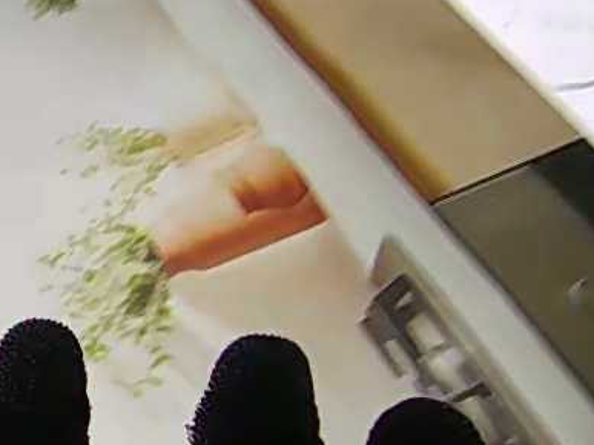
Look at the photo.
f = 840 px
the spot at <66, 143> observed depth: 79 centimeters
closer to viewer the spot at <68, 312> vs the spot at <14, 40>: The spot at <68, 312>
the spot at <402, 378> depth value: 61 centimeters
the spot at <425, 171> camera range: 71 centimeters
